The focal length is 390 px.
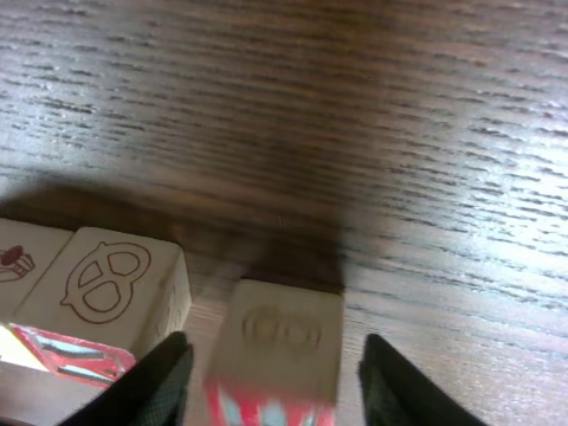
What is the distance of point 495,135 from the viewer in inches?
2.54

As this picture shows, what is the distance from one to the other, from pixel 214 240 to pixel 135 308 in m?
0.03

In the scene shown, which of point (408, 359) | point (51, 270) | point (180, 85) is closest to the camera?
point (180, 85)

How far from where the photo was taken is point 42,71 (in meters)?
0.07

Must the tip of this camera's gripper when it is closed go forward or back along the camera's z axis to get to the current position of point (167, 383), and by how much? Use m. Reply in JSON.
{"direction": "back", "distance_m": 0.020}

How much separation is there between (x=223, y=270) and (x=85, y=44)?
0.06m

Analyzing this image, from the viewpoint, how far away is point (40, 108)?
78 mm

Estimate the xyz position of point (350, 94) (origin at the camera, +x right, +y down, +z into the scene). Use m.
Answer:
(0.011, -0.020, 0.064)

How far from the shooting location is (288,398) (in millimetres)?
82

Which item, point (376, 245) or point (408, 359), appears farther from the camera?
point (408, 359)

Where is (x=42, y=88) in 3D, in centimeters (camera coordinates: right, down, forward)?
(-4.8, -2.5, 7.4)

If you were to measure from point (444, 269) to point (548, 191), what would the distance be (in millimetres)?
28

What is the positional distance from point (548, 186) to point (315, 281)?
5.5 centimetres

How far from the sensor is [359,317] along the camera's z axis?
11.0 centimetres

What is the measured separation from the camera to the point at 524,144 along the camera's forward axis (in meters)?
0.07

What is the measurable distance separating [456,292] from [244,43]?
0.07 meters

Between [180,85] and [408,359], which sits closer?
[180,85]

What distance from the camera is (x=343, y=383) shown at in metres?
0.14

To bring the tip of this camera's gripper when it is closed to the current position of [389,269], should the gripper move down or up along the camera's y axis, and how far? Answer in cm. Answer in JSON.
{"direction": "up", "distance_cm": 2.1}

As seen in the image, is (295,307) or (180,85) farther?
(295,307)

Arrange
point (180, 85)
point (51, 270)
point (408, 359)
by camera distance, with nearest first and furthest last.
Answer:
point (180, 85), point (51, 270), point (408, 359)

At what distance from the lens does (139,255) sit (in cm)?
9.7

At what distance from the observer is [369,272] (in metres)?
0.10

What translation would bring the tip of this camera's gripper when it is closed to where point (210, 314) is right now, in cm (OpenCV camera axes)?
(-2.1, -0.2, 2.9)

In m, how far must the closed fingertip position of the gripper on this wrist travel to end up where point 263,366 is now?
0.009

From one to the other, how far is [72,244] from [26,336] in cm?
2.4

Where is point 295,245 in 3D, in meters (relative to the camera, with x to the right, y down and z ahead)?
(0.003, 0.008, 0.093)
